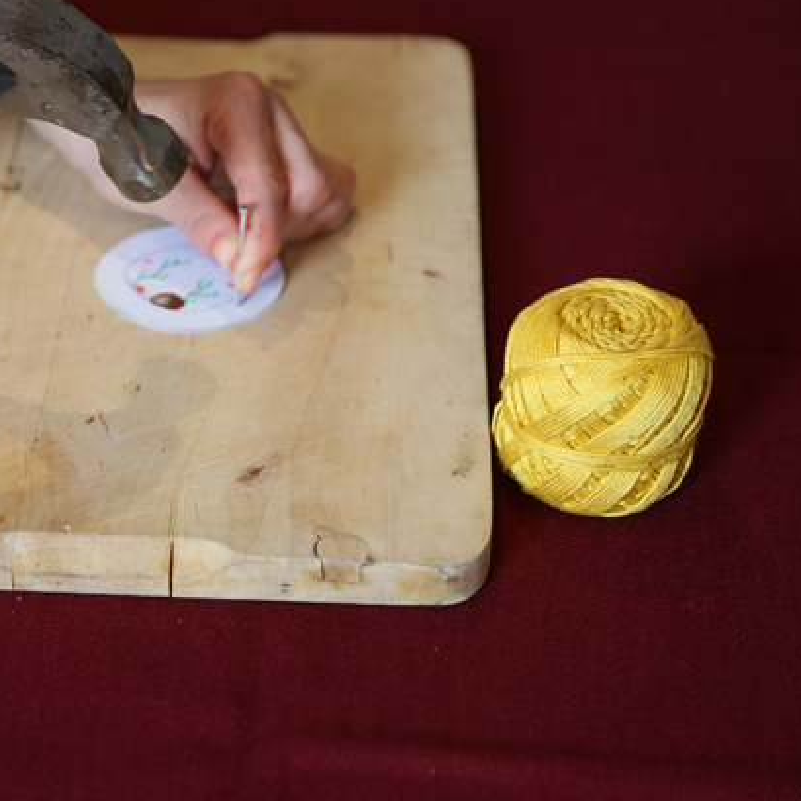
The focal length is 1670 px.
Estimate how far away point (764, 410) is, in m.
0.59
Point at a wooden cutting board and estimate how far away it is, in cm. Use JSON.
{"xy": [126, 418], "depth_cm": 56.4}
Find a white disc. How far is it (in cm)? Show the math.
Position in the image: (177, 284)
Opposite edges: (94, 269), (275, 302)
Apparent span = √((275 − 94)² + (302 − 269)²) = 184 px
Actual span ≈ 6.7 cm
Distance = focal length × actual span ÷ apparent span = 1670 × 6.7 ÷ 184 = 60.8 cm
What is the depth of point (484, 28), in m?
0.77
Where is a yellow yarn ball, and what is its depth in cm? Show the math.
Position in the image: (602, 396)
Opposite edges: (565, 510), (641, 284)
Apparent span = √((641 − 565)² + (510 − 284)²) = 238 px
Actual span ≈ 7.5 cm
Distance = focal length × actual span ÷ apparent span = 1670 × 7.5 ÷ 238 = 52.6 cm
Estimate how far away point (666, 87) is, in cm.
72.1
